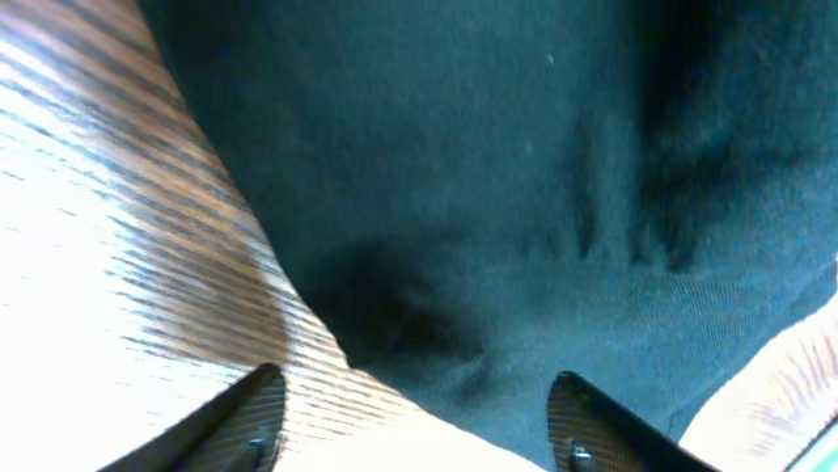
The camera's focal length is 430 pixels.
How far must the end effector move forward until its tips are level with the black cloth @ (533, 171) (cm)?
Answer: 3
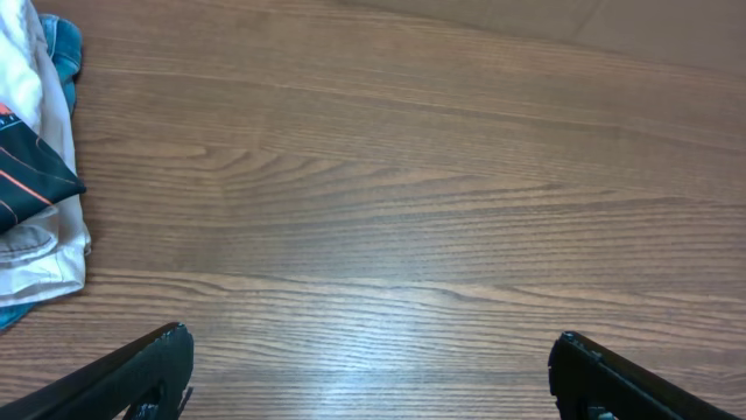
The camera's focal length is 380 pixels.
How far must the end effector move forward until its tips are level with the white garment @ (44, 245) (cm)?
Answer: 14
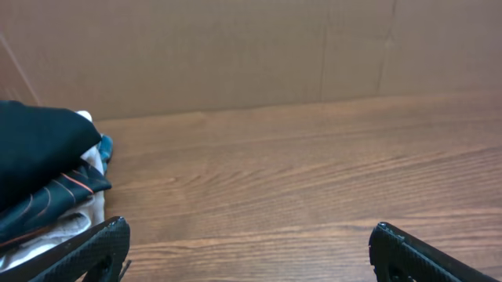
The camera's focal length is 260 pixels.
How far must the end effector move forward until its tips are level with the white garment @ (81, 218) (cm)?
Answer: 13
